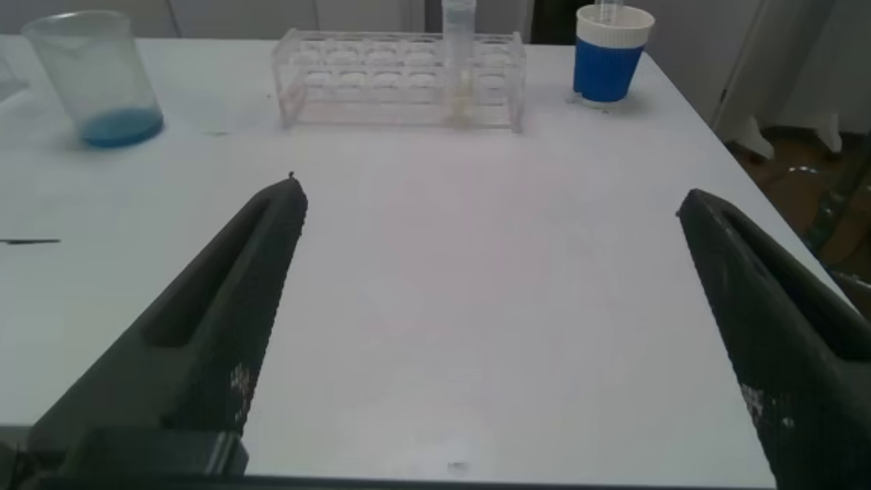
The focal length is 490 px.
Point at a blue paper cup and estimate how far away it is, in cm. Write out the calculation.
Location: (609, 41)
Edge pixels: (611, 101), (616, 13)
Apparent size = √((616 - 611)² + (101 - 13)²) = 88 px
Real size ≈ 9.1 cm
Distance from the camera = focal length · real size / apparent size = 490 · 9.1 / 88 = 50.7 cm
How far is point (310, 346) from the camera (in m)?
0.293
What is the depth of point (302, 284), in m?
0.330
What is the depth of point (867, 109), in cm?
177.3
